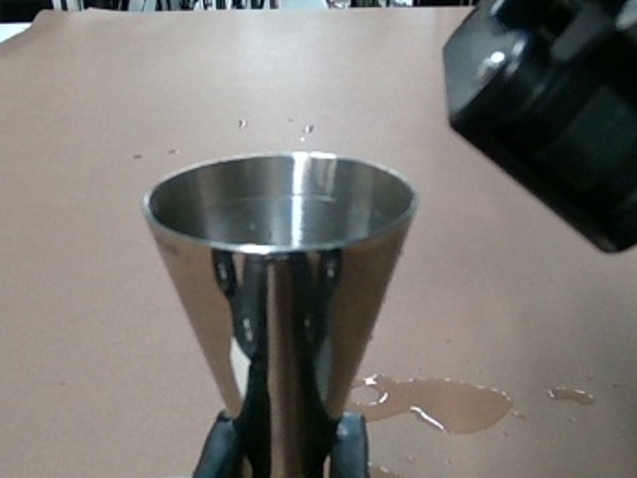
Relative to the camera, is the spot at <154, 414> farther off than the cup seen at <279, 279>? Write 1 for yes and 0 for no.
1

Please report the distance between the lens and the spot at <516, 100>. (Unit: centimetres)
Roughly 14 centimetres.

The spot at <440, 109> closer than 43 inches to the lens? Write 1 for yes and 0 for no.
1

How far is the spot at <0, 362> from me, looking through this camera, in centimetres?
About 36 centimetres.

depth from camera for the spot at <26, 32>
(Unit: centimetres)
110 centimetres.

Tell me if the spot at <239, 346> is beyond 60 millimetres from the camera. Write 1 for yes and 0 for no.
1

